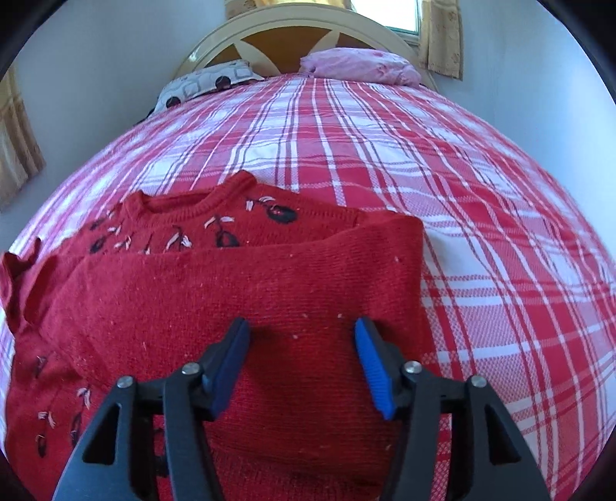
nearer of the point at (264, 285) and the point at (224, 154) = point at (264, 285)
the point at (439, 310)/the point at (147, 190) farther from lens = point at (147, 190)
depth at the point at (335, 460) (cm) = 7.2
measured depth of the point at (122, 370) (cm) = 9.5
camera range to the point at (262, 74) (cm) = 109.3
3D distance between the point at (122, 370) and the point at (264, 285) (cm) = 10.0
